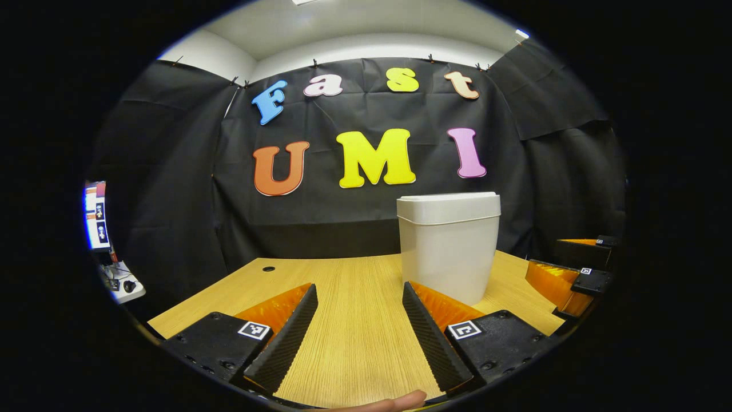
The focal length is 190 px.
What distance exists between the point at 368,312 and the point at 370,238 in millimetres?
418

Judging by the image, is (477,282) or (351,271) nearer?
(477,282)

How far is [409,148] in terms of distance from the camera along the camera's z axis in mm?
768

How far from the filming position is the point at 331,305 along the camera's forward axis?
0.374 meters

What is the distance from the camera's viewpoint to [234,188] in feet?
2.345

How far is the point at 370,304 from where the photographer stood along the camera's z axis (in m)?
0.376

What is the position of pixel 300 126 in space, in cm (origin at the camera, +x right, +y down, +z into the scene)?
(-30.5, -46.9, 77.6)

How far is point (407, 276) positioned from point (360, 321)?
15.2cm

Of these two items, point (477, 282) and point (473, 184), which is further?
point (473, 184)

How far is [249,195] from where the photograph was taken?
0.733 metres

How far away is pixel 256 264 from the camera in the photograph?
641 mm

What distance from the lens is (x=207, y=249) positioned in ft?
2.058

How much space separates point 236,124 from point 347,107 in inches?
24.76

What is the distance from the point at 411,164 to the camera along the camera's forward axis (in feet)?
2.513

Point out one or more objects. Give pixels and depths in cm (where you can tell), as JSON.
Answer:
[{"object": "small white stand", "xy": [123, 283]}, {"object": "monitor", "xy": [96, 216]}, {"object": "white desktop garbage bin", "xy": [448, 245], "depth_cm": 27.1}, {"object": "wooden desk", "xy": [354, 320], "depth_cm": 31.3}]

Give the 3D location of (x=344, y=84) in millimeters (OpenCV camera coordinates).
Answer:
(-100, -792, 786)

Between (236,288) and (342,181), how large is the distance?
61.6 cm
